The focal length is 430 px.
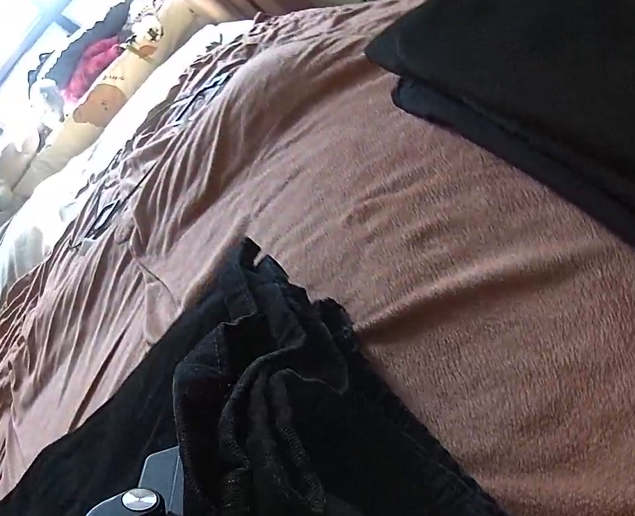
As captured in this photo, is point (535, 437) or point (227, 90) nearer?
point (535, 437)

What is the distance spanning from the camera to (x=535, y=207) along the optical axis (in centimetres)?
18.5

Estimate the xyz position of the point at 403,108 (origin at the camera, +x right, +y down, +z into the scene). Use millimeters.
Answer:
(61, -101, 284)

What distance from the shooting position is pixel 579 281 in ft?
0.51

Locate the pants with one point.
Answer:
[270,381]

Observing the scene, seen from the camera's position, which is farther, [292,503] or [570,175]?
[570,175]

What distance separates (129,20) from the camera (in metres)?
1.38

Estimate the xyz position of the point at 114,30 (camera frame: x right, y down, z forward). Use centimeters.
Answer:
(-70.9, -89.8, 139.3)

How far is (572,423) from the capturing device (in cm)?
12.9

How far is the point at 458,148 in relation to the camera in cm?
23.7

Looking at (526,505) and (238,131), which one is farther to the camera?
(238,131)

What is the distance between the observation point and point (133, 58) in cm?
131.3

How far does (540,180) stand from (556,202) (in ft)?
0.05

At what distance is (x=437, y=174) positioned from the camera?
0.778 feet

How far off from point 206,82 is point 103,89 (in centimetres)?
92.5

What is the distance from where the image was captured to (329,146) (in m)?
0.32

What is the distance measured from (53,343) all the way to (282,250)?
0.38 m

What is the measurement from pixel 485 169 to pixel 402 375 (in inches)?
4.50
